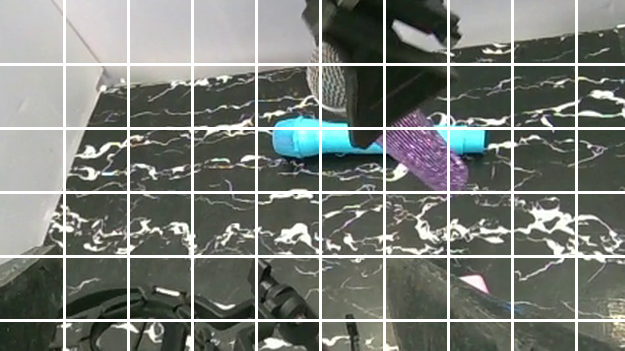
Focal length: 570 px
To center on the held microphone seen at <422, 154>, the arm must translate right.
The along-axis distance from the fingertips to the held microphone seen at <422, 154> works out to 19.9 cm.
